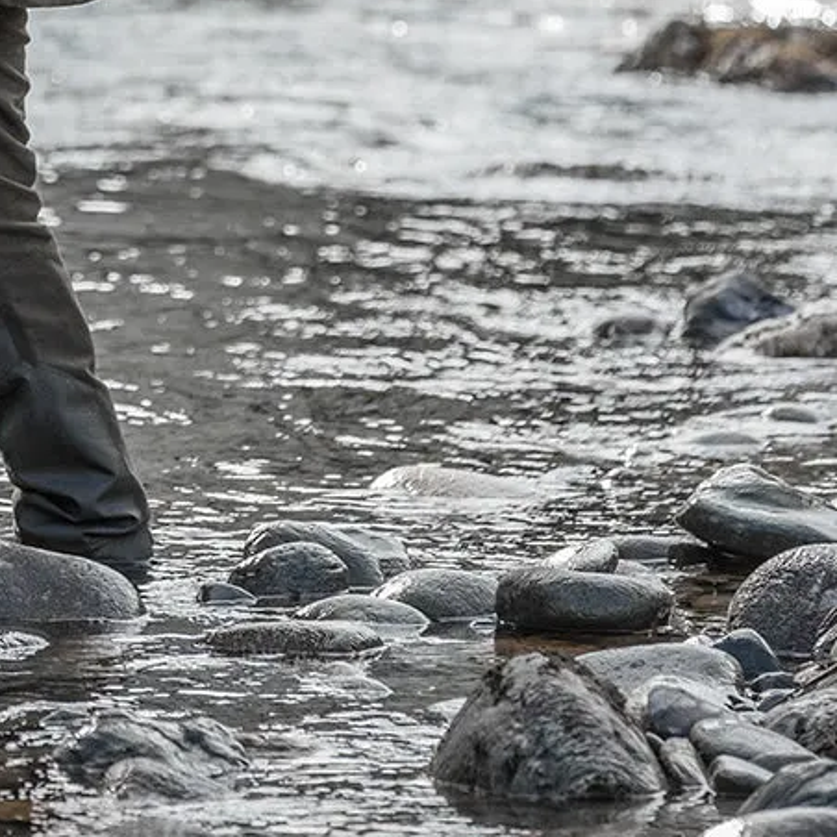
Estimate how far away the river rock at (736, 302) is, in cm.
1288.3
